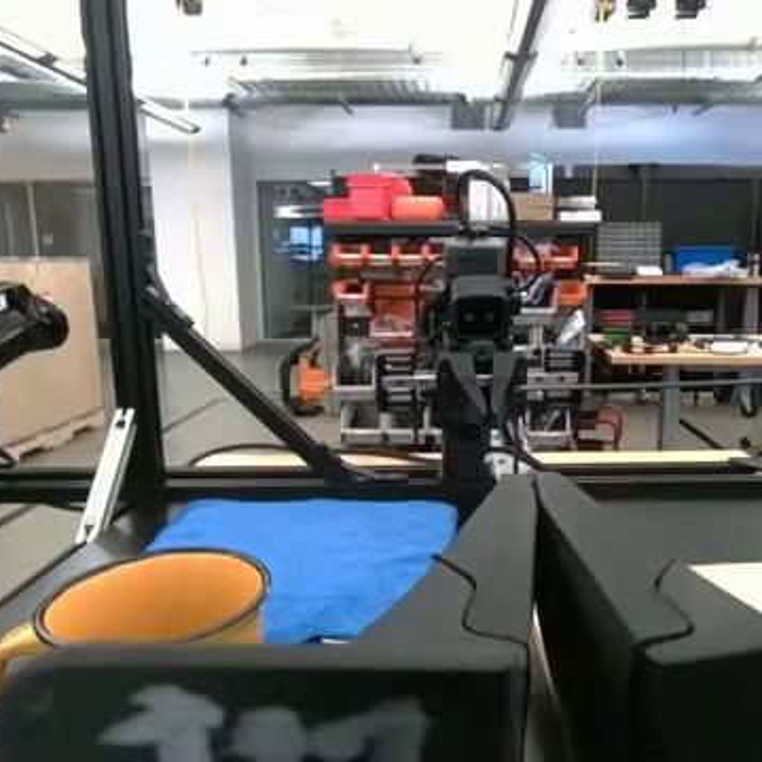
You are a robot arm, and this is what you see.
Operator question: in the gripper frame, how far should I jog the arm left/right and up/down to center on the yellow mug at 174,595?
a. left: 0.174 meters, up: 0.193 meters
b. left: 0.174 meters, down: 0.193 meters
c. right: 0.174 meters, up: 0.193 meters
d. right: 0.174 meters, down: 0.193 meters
b. left: 0.174 meters, down: 0.193 meters
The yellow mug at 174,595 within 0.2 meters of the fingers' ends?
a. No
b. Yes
a. No
